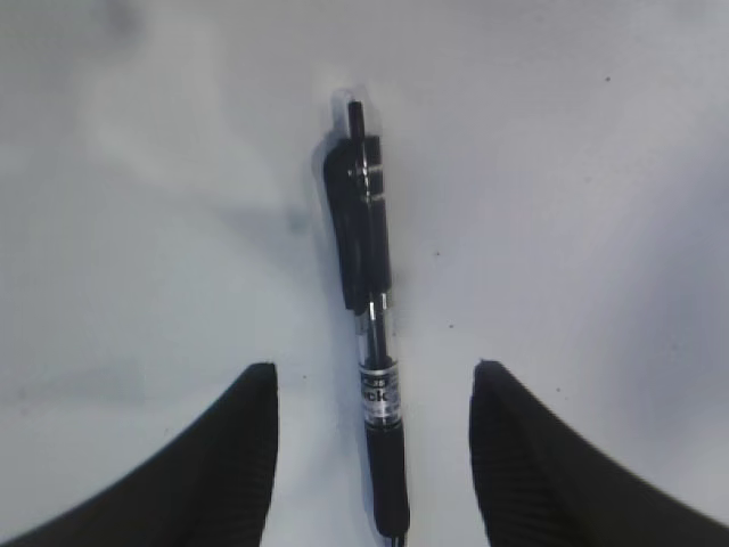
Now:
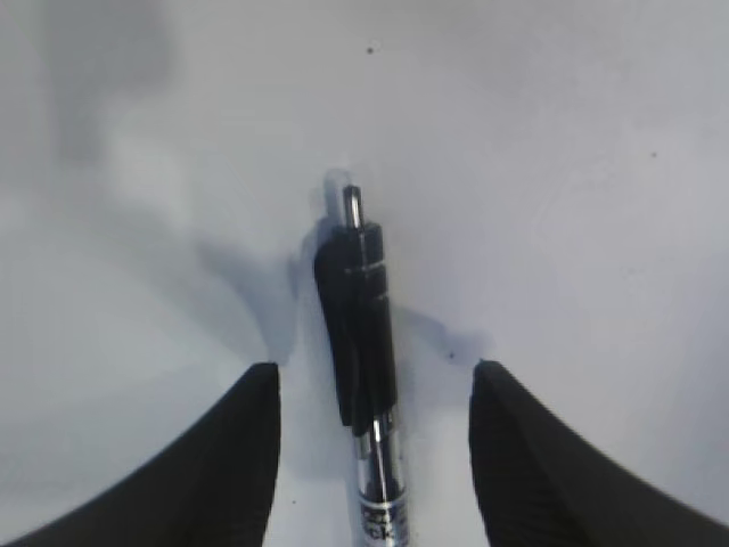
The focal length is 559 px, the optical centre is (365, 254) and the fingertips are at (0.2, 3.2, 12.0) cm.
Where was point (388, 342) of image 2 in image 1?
[384, 235]
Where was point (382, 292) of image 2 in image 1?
[379, 193]
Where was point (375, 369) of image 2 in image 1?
[373, 258]
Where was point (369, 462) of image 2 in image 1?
[367, 336]
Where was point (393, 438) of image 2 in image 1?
[387, 318]
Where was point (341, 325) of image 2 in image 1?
[345, 220]
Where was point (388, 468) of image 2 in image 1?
[383, 342]
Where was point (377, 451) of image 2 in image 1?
[373, 328]
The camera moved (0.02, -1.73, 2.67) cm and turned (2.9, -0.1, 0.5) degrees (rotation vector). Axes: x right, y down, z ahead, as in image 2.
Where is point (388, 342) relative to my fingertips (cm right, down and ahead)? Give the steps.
Match in image 1: (384, 235)
Lens distortion: small
Corrected for the turn = (384, 235) rotated by (-2.9, 0.1, -0.5) degrees = (385, 263)
Parallax in y = 263 - 342 = -79 px
Pixels from centre = 263 - 254 = 9 px
Depth = (focal length * move down - pixels from centre * move ahead) / parallax = (559 * (-1.73) - 9 * 2.67) / (-79) = (-967.07 - 24.03) / (-79) = -991.1 / (-79) = 12.5 cm
Right of the camera = (x - centre x) * depth / focal length = (388 - 365) * 12.5 / 559 = 0.5 cm
Down from the camera = (y - centre y) * depth / focal length = (342 - 254) * 12.5 / 559 = 2.0 cm
From the fingertips = (right, down, depth) - fingertips = (0.5, 2.0, 12.5) - (0.2, 3.2, 12.0) = (0.3, -1.2, 0.5) cm
Between the fingers? maybe
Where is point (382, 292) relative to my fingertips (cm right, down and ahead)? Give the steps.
Match in image 1: (379, 193)
Lens distortion: small
Corrected for the turn = (379, 193) rotated by (-2.9, 0.1, -0.5) degrees = (380, 221)
Parallax in y = 221 - 292 = -71 px
Pixels from centre = 221 - 254 = -33 px
Depth = (focal length * move down - pixels from centre * move ahead) / parallax = (559 * (-1.73) - (-33) * 2.67) / (-71) = (-967.07 - (-88.11)) / (-71) = -878.96 / (-71) = 12.4 cm
Right of the camera = (x - centre x) * depth / focal length = (382 - 365) * 12.4 / 559 = 0.4 cm
Down from the camera = (y - centre y) * depth / focal length = (292 - 254) * 12.4 / 559 = 0.8 cm
From the fingertips = (right, down, depth) - fingertips = (0.4, 0.8, 12.4) - (0.2, 3.2, 12.0) = (0.2, -2.4, 0.4) cm
Between the fingers? no
